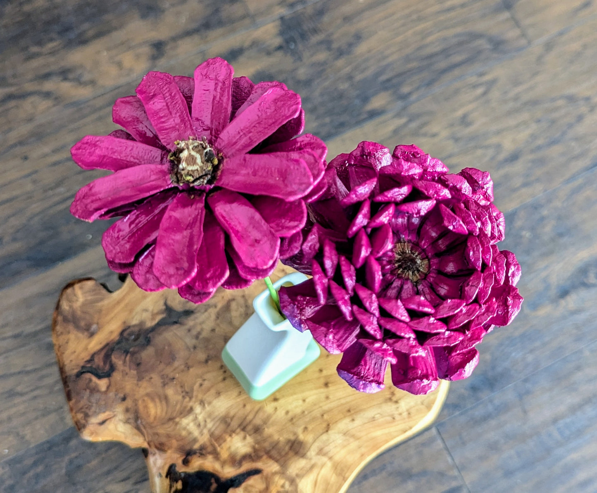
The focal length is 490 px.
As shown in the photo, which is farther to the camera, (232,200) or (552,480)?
(552,480)

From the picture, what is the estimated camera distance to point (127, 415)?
1.77ft

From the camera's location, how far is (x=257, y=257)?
22 cm

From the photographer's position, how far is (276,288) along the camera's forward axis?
40 centimetres

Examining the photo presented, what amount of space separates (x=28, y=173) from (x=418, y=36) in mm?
749

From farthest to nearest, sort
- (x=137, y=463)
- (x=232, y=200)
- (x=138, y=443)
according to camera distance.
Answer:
1. (x=137, y=463)
2. (x=138, y=443)
3. (x=232, y=200)

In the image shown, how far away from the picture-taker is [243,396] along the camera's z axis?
55 cm

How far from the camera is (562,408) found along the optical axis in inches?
33.1

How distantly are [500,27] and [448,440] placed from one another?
757 mm

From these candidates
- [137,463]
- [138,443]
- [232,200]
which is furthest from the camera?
[137,463]

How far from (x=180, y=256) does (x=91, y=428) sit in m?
0.40

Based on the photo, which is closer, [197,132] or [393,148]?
[197,132]

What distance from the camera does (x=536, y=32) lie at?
36.1 inches

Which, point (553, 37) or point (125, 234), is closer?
point (125, 234)

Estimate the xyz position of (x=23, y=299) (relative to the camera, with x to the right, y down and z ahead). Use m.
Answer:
(-0.47, 0.09, 0.83)

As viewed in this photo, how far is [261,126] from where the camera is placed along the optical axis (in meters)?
0.24

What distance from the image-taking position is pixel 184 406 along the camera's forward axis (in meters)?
0.55

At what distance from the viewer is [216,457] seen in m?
0.54

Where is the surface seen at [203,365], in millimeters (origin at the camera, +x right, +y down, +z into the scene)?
(-111, 138, 563)

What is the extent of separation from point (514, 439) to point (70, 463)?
748 millimetres

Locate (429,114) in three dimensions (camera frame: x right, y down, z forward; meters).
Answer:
(0.24, -0.24, 0.89)

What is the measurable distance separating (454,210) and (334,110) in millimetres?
663

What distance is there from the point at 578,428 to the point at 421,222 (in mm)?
762
